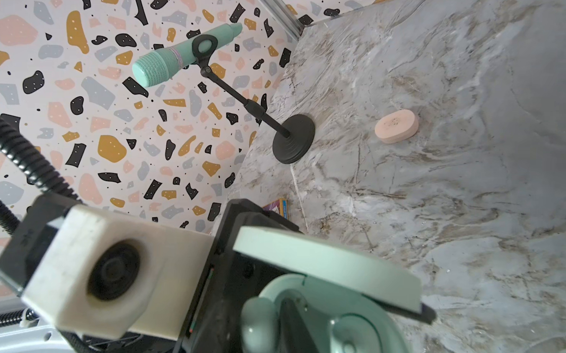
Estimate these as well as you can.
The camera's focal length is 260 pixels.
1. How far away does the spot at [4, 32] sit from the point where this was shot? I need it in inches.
approximately 16.5 inches
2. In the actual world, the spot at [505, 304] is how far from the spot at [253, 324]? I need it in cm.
approximately 32.1 centimetres
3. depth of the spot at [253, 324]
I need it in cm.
approximately 8.5 centimetres
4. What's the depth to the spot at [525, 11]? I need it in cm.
approximately 38.2 centimetres
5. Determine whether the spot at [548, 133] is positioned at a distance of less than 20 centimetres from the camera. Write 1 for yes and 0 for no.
0
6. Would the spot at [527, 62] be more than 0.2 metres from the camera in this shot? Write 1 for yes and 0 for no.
1
